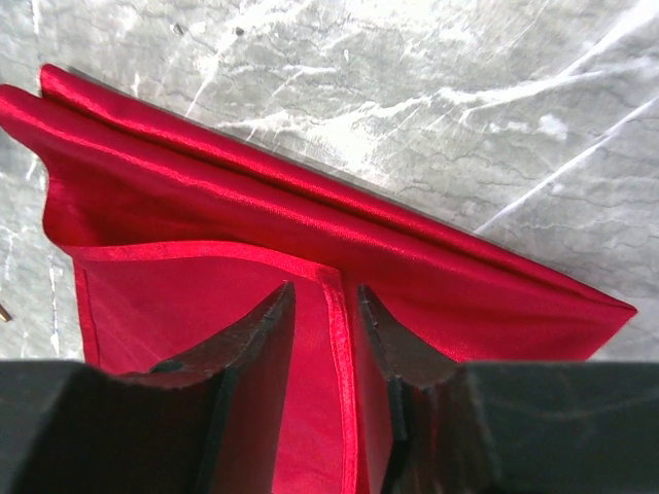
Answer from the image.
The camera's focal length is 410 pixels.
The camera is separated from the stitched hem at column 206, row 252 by 18 cm.
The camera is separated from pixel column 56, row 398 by 3 cm.
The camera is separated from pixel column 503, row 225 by 13 cm.
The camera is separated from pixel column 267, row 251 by 17 cm.
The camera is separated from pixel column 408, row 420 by 5 cm.
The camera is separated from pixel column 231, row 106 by 15 cm.
